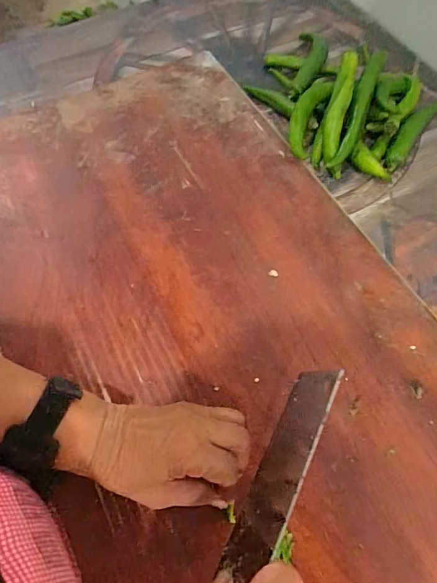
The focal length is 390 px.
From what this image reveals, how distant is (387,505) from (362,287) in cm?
20.5

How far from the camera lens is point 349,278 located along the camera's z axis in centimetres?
42.7

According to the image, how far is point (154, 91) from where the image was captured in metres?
0.568

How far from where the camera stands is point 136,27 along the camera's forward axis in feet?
2.197

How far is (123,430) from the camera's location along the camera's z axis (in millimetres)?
287

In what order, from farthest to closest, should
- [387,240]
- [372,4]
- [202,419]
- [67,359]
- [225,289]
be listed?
[372,4]
[387,240]
[225,289]
[67,359]
[202,419]

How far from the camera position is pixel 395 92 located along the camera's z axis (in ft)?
1.829

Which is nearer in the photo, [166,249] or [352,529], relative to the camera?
[352,529]

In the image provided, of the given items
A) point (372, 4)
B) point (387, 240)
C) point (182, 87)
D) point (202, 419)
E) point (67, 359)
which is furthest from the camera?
point (372, 4)

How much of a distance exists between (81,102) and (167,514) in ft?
1.727

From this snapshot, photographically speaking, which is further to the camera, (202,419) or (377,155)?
(377,155)

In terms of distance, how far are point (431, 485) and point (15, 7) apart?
2.423 m

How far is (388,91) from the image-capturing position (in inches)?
21.53

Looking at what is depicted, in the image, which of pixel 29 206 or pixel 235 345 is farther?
pixel 29 206

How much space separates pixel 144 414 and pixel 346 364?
0.198 m

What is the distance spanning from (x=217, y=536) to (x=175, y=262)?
0.260 meters

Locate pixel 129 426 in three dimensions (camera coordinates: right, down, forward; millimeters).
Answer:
(-66, 99, 290)

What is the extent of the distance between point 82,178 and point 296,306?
300mm

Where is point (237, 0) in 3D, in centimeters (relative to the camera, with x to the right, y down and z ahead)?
(3.3, -51.0, 69.0)

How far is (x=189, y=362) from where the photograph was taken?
0.380 m

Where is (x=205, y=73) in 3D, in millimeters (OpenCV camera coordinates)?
(-19, -327, 591)

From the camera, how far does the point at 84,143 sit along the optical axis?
0.514m

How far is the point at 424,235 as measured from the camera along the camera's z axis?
470 mm
